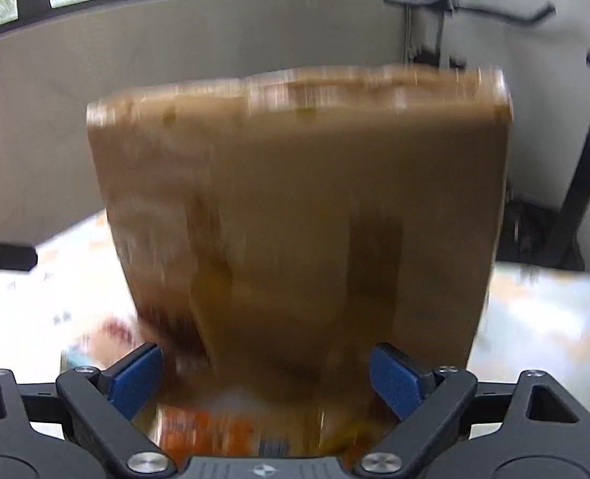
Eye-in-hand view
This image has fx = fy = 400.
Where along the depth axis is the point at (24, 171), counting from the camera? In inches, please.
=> approximately 40.8 in
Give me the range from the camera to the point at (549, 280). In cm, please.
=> approximately 42.3 cm
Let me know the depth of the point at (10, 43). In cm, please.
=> approximately 87.5 cm
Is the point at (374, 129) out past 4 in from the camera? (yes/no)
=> yes
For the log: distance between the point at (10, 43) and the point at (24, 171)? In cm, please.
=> approximately 42.0 cm
